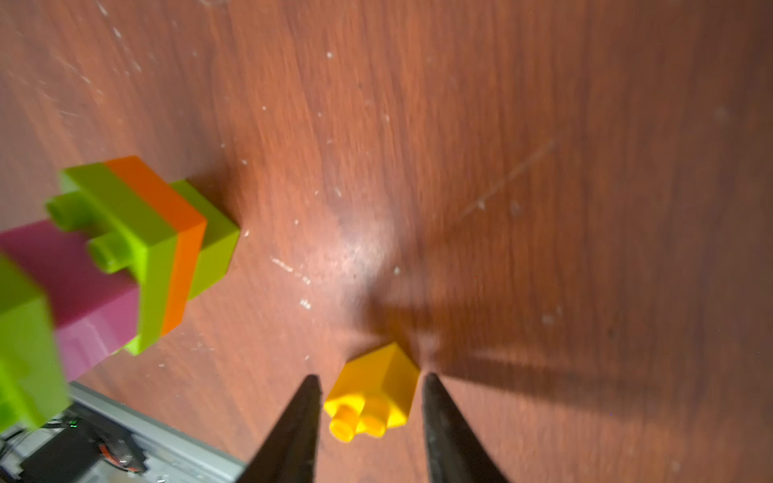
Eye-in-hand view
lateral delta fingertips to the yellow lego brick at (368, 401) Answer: Left by 0.2 centimeters.
